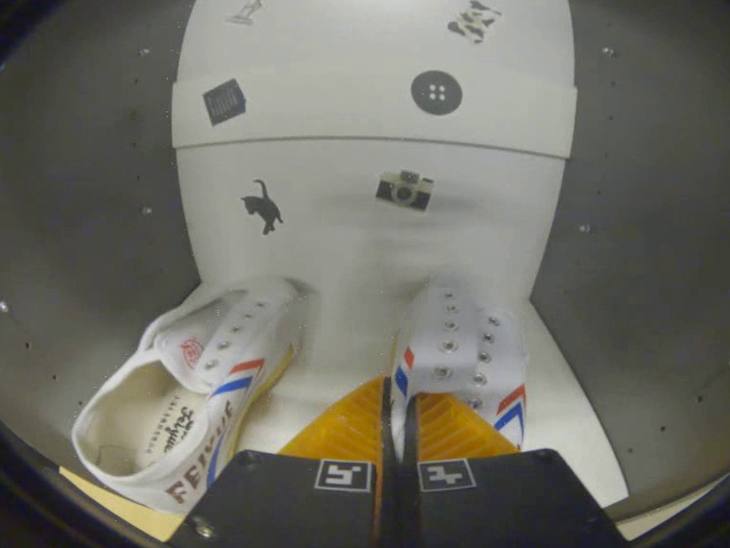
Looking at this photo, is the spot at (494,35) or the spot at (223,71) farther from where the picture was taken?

the spot at (223,71)

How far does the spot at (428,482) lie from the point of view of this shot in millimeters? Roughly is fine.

~64 mm

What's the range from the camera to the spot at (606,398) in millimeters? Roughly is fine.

~149 mm

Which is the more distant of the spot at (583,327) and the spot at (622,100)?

the spot at (583,327)

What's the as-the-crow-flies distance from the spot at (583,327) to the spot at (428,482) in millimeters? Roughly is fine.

~197 mm

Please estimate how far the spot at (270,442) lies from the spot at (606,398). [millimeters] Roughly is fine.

~218 mm

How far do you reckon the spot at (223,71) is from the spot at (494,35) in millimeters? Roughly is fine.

~221 mm

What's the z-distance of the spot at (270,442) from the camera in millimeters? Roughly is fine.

~155 mm

